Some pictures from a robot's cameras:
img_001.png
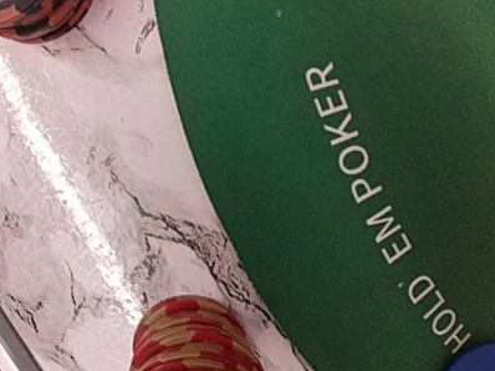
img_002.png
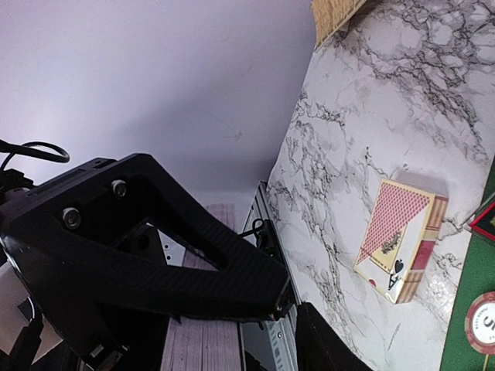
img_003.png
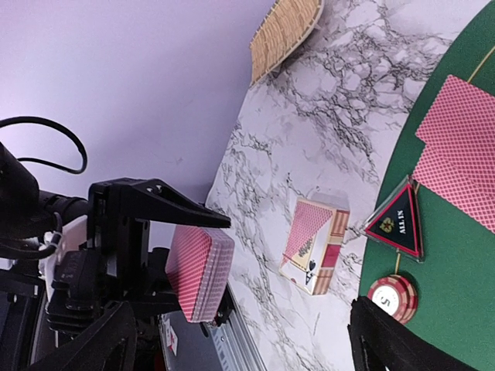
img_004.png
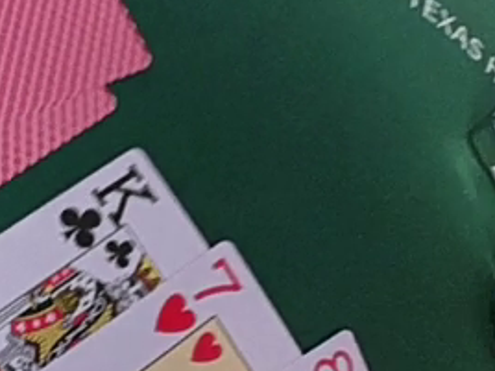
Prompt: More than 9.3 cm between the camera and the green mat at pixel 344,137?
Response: Yes.

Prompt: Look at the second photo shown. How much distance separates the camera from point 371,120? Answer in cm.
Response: 26.8

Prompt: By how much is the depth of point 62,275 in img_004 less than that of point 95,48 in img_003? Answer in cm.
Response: 26.2

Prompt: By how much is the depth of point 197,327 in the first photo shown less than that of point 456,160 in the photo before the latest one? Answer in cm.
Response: 3.6

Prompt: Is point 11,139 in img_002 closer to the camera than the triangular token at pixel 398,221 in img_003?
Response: No.

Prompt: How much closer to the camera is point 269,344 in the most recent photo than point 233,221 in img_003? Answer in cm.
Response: 29.6

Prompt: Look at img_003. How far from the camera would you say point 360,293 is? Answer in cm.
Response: 21.1

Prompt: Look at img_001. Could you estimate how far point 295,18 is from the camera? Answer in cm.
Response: 13.6

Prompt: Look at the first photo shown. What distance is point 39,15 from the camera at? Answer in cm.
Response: 10.5

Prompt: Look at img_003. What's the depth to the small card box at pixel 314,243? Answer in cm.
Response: 25.5

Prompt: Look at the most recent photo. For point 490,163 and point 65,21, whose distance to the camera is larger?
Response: point 490,163

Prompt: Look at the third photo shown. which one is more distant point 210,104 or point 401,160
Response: point 210,104

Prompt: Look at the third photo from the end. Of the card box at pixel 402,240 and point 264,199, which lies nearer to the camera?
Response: card box at pixel 402,240

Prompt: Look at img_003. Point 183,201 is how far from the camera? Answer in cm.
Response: 20.9

